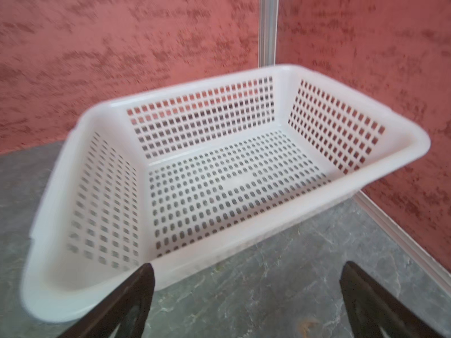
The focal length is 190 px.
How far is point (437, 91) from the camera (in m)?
0.206
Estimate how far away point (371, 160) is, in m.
0.240
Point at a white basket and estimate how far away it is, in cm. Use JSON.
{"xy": [226, 235], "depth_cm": 13.0}
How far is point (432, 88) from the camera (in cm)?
20.9
